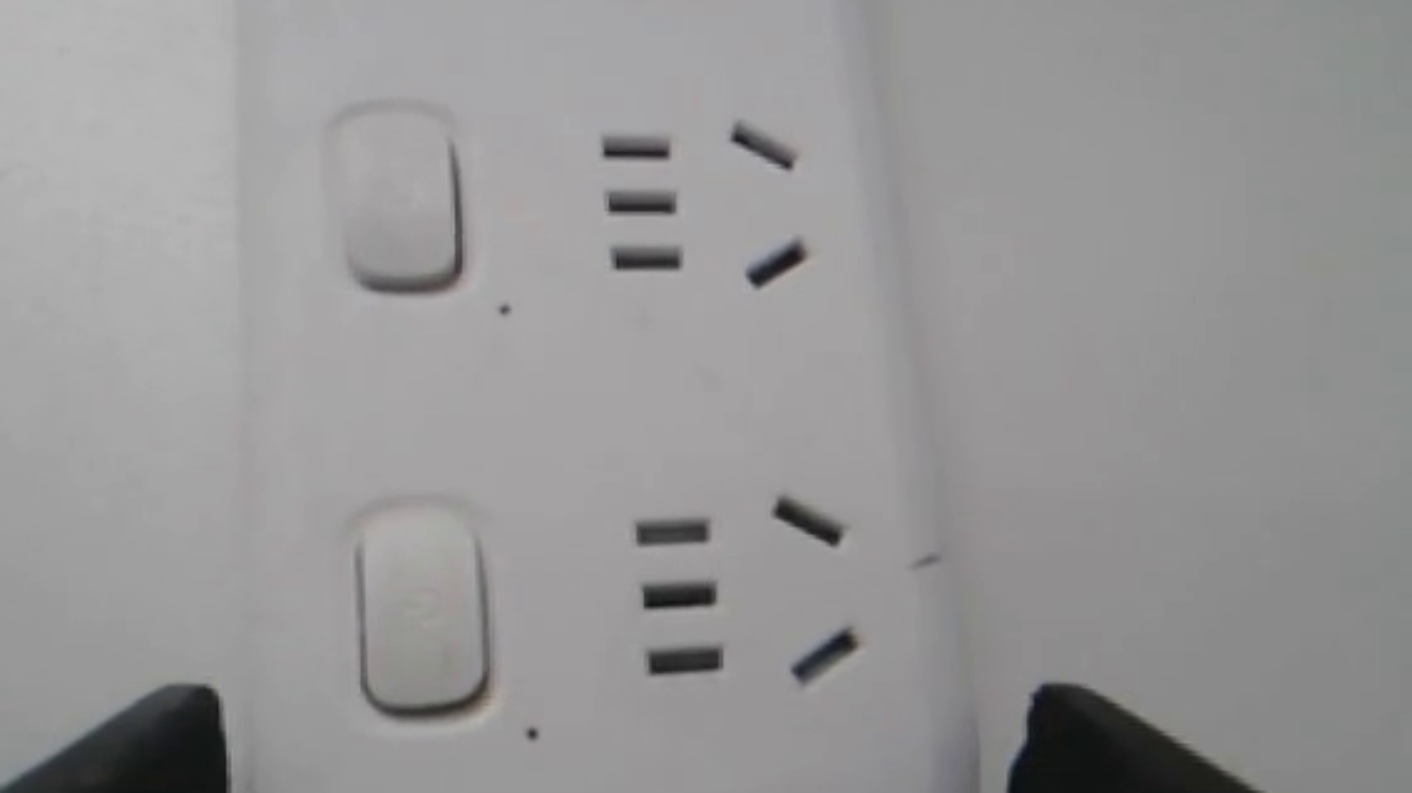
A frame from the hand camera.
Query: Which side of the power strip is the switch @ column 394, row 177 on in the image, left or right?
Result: left
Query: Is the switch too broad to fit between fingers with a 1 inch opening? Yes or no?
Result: No.
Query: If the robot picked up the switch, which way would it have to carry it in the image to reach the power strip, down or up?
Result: down
